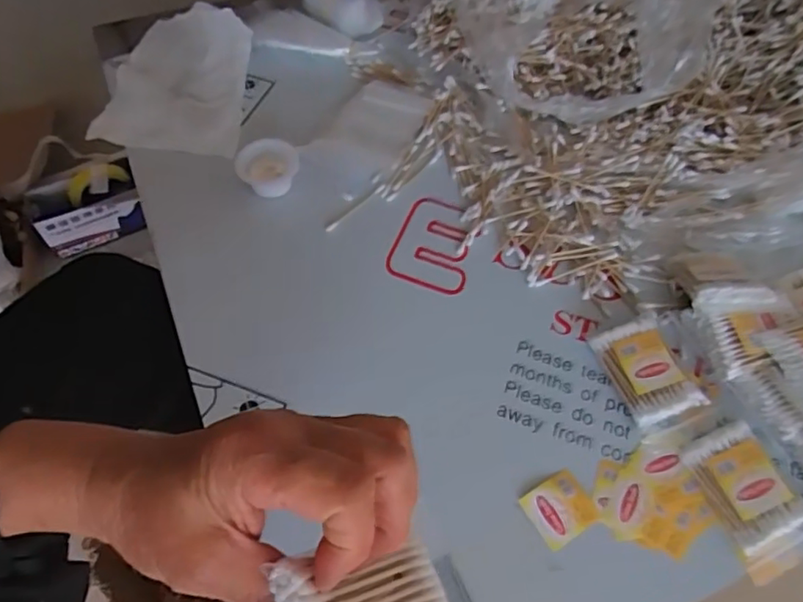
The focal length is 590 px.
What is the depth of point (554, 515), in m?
0.402
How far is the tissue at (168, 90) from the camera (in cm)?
58.9
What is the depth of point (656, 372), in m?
0.437
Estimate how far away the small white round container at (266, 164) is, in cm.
53.3
